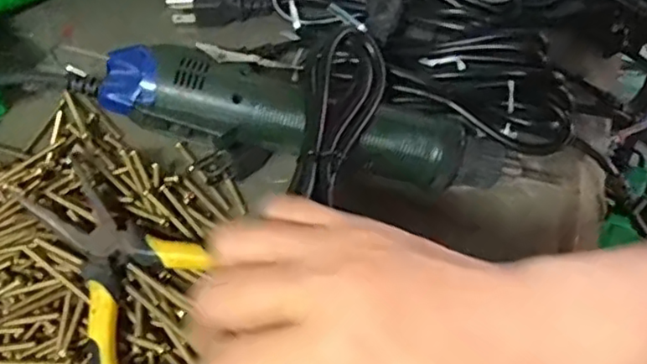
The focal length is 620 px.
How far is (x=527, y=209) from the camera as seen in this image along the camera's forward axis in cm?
35.1

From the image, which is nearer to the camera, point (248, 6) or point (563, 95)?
point (563, 95)

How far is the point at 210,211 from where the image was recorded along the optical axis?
34.9 centimetres

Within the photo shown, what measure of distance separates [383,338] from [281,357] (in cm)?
3.2

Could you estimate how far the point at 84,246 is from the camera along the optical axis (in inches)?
12.00

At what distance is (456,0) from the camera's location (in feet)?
1.386

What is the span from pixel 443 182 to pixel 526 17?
16.3cm

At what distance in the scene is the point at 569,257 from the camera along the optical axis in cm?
22.7

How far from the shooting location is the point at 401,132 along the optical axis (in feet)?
1.098

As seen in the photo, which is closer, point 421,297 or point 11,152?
point 421,297

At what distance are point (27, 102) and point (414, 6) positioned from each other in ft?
0.860

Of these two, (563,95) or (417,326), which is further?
(563,95)

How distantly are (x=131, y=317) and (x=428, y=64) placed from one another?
238 millimetres

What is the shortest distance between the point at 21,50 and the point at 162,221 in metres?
0.187

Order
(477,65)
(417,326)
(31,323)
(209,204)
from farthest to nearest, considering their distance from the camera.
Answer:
(477,65)
(209,204)
(31,323)
(417,326)

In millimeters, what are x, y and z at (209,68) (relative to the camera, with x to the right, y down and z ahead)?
(-60, -60, 327)

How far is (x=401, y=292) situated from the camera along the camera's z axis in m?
0.193

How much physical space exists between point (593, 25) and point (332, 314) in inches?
13.68

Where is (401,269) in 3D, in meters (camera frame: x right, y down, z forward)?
(0.025, 0.029, 0.201)

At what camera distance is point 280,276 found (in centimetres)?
19.5

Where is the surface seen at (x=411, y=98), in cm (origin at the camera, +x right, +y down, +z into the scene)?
(5.4, -5.1, 37.3)

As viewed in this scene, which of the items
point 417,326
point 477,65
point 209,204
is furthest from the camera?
point 477,65

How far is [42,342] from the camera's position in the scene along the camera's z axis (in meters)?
0.301
